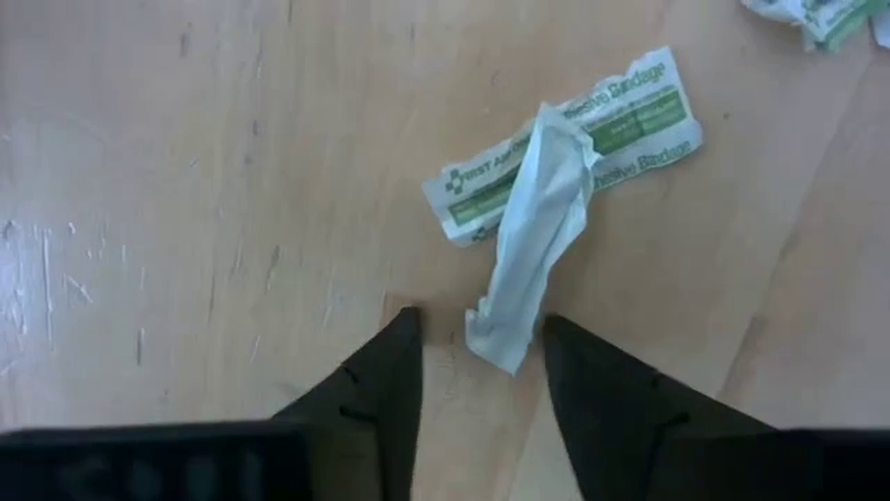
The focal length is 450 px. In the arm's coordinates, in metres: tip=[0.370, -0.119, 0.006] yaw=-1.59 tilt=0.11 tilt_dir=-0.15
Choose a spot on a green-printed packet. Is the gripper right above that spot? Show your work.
Green-printed packet: pixel (640, 121)
Spot straight below the gripper: (490, 333)
Offset right in the picture ≈ 0.029 m
Offset up in the picture ≈ 0.049 m
Picture right, in the arm's axes = (cos(yaw), sin(yaw)) = (cos(-1.59), sin(-1.59)) = (-0.019, -1.000)
Picture up, in the arm's axes = (-sin(yaw), cos(yaw)) = (1.000, -0.019)
Move = offset right · picture right + offset up · picture up = 0.029 · (-0.019, -1.000) + 0.049 · (1.000, -0.019) = (0.048, -0.030) m
Target = tip + move = (0.370, -0.119) + (0.048, -0.030) = (0.418, -0.149) m
Distance to move = √(0.048² + (-0.030)²) = 0.057 m
Lined up (within 0.02 m)? 0.057 ≥ 0.02, so no
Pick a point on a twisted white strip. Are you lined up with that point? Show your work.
Twisted white strip: pixel (536, 228)
Spot straight below the gripper: (490, 333)
Offset right in the picture ≈ 0.008 m
Offset up in the picture ≈ 0.026 m
Picture right, in the arm's axes = (cos(yaw), sin(yaw)) = (cos(-1.59), sin(-1.59)) = (-0.019, -1.000)
Picture up, in the arm's axes = (-sin(yaw), cos(yaw)) = (1.000, -0.019)
Move = offset right · picture right + offset up · picture up = 0.008 · (-0.019, -1.000) + 0.026 · (1.000, -0.019) = (0.026, -0.008) m
Target = tip + move = (0.370, -0.119) + (0.026, -0.008) = (0.396, -0.127) m
Distance to move = √(0.026² + (-0.008)²) = 0.027 m
Lined up (within 0.02 m)? 0.027 ≥ 0.02, so no
